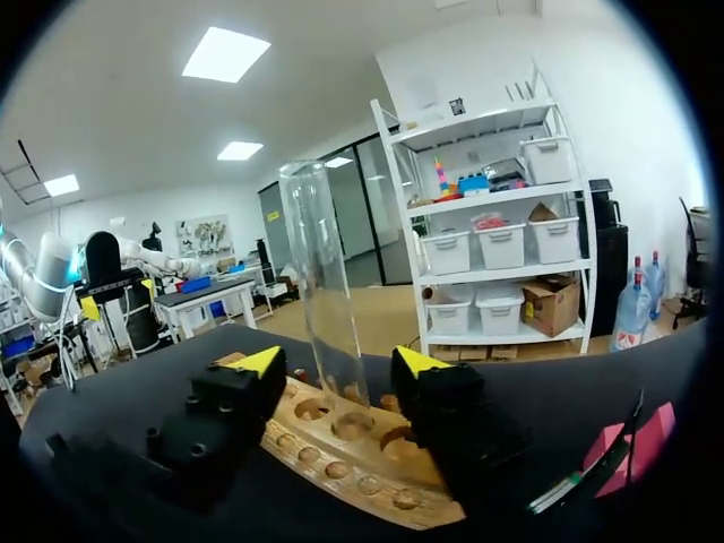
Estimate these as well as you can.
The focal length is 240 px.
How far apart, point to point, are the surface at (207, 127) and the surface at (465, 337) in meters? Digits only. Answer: 3.61
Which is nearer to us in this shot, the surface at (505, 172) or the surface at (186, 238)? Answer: surface at (505, 172)
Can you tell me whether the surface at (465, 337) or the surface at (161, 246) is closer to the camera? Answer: surface at (465, 337)
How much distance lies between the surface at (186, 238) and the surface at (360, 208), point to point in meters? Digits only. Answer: 3.15
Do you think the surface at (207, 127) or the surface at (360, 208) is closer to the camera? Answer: surface at (207, 127)
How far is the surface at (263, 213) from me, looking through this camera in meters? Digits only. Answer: 4.95
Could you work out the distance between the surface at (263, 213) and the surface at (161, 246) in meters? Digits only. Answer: 2.72
